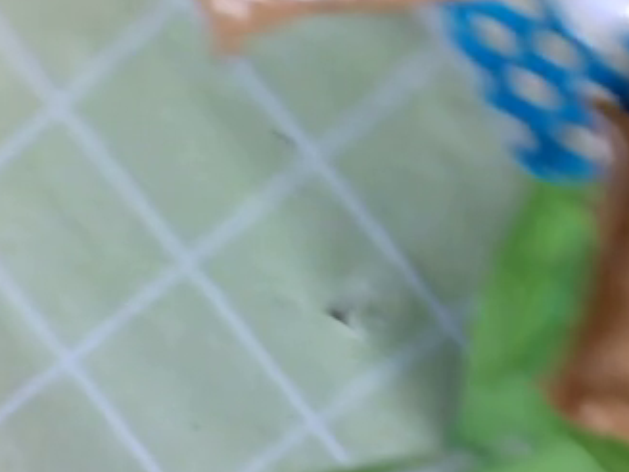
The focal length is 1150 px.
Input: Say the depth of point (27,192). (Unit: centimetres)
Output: 27.5 centimetres
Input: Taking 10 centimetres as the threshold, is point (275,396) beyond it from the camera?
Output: yes
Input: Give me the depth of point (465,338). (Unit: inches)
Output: 10.7 inches
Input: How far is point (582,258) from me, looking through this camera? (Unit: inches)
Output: 9.0 inches
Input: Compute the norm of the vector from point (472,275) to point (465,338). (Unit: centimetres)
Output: 1.5 centimetres
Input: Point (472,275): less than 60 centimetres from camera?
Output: yes
